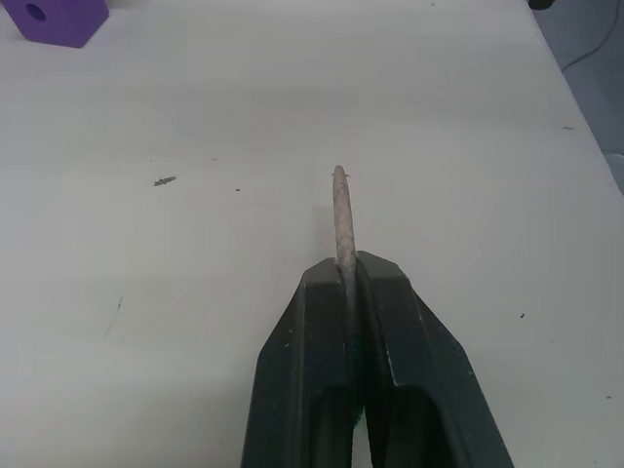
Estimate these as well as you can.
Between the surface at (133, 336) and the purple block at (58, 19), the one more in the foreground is the surface at (133, 336).
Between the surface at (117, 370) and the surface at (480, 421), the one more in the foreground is the surface at (480, 421).
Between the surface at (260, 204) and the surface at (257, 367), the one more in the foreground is the surface at (257, 367).
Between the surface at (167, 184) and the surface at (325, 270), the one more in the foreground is the surface at (325, 270).
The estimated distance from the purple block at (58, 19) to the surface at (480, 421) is two hundred nine millimetres.
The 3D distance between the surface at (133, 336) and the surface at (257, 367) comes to fifty-one millimetres.
